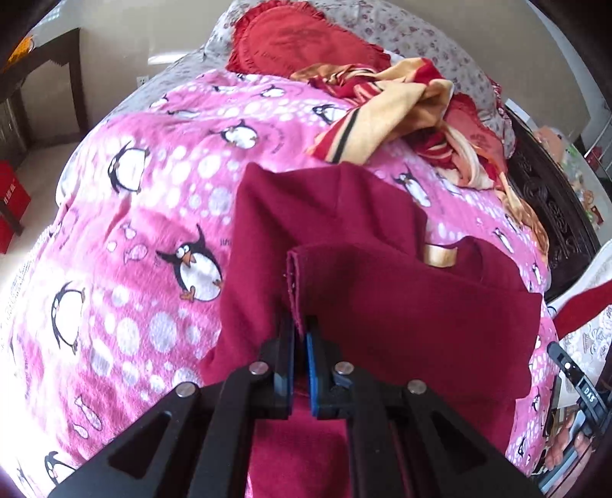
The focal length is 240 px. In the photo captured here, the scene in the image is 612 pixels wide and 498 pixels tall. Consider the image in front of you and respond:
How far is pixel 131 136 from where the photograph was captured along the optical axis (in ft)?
0.529

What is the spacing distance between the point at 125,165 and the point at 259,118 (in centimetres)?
15.0

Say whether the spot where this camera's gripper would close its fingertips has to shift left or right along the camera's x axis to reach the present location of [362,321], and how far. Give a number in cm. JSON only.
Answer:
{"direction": "right", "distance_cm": 4.0}

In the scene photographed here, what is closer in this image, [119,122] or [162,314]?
[162,314]

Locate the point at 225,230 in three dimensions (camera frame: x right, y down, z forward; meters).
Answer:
(-0.053, -0.024, 0.171)

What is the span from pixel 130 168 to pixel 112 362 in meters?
0.164

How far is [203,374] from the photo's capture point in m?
0.121

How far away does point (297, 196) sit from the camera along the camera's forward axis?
0.157m

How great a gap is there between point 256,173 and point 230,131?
0.302ft

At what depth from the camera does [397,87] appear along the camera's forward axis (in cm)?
19.4

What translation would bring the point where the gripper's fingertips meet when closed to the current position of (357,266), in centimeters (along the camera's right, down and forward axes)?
(3.7, -3.2, 0.6)

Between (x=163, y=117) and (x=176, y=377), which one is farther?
(x=163, y=117)

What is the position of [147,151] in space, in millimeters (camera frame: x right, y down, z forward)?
(-136, -102, 166)

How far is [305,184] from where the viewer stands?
0.533 ft

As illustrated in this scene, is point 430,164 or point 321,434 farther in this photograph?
point 430,164

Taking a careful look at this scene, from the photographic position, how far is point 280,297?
0.119 m

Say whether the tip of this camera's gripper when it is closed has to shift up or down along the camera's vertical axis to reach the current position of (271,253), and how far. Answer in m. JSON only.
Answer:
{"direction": "up", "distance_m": 0.040}

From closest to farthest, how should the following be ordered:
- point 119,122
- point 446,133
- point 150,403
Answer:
1. point 150,403
2. point 119,122
3. point 446,133

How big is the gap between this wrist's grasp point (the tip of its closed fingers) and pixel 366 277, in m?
0.051

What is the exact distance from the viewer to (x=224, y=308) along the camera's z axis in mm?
121

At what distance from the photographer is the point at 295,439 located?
11.8cm

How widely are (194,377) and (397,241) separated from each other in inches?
6.60

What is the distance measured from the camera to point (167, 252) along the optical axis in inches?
5.87

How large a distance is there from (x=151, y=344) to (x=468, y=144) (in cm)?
45.2

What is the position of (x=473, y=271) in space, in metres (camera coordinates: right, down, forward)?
(0.190, 0.010, 0.198)

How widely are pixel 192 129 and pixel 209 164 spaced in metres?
0.058

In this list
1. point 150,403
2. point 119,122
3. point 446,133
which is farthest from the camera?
point 446,133
